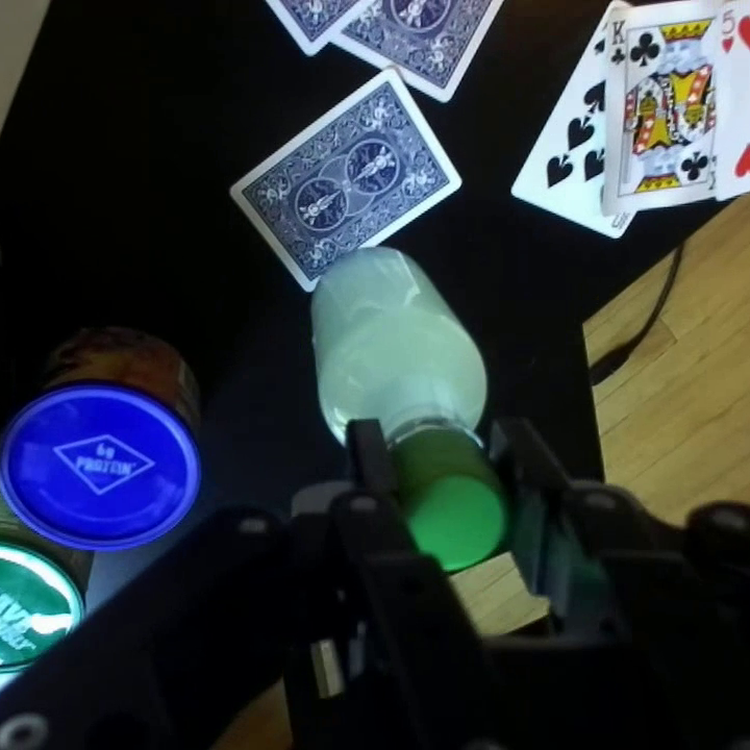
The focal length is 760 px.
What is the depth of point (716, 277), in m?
1.244
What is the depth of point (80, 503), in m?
0.342
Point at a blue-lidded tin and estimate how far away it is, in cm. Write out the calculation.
Location: (97, 456)
Edges: (99, 329), (99, 549)
Size in pixels = 549 - 329 = 220 px
Actual size ≈ 10.1 cm
Depth = focal length * actual size / size in pixels = 760 * 10.1 / 220 = 34.9 cm
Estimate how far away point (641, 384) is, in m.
1.337
